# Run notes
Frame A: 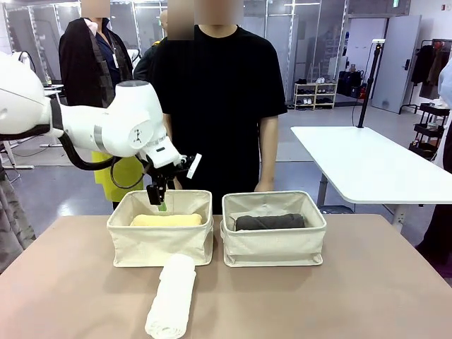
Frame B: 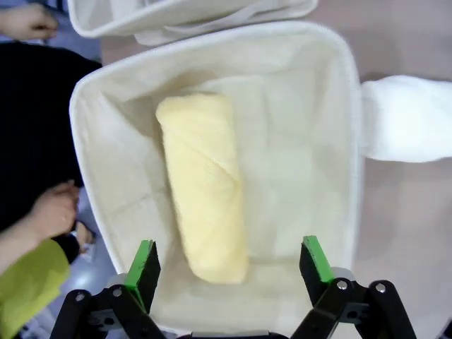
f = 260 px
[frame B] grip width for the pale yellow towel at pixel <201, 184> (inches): 3.0
